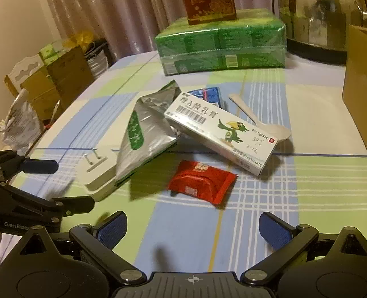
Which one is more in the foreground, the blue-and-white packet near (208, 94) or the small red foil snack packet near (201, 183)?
small red foil snack packet

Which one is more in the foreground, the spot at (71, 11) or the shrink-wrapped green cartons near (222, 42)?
shrink-wrapped green cartons near (222, 42)

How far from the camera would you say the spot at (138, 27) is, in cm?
130.1

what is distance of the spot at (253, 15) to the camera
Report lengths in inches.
16.1

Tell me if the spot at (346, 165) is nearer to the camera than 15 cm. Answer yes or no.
no

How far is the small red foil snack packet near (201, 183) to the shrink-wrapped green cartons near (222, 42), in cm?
30.0

